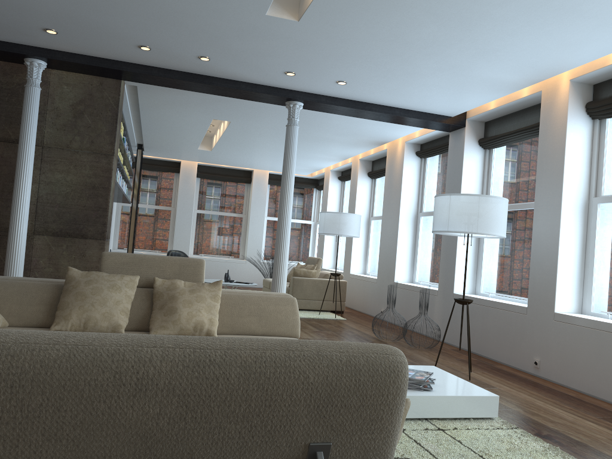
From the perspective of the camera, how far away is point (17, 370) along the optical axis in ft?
2.24

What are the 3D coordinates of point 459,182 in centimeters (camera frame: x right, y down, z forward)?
(205, -63, 709)

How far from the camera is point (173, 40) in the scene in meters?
5.13

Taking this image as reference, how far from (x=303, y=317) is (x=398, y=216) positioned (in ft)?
7.47

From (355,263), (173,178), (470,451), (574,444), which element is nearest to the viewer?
(470,451)

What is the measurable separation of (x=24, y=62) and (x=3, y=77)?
1.19ft

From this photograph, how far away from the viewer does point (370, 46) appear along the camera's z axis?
16.0 ft

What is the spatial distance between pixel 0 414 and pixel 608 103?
224 inches

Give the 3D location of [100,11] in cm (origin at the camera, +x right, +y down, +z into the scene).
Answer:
(-179, -189, 460)

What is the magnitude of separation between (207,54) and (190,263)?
2408 mm

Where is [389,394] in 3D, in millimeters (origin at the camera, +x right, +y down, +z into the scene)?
(131, 256, 825)

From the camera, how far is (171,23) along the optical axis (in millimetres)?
4721

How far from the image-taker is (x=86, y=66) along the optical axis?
5846mm

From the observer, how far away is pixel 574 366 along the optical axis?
16.2 feet

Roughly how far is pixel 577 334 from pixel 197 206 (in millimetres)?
10218

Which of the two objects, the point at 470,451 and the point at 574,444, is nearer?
the point at 470,451

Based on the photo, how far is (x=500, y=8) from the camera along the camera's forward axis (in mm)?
3948

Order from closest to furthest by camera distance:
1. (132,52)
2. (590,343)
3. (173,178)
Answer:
(590,343) < (132,52) < (173,178)

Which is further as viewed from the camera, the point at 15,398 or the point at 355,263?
the point at 355,263

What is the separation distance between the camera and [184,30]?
4.87m

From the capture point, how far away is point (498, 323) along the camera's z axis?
19.8 feet

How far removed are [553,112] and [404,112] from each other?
1.88m

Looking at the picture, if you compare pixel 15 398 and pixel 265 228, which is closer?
pixel 15 398
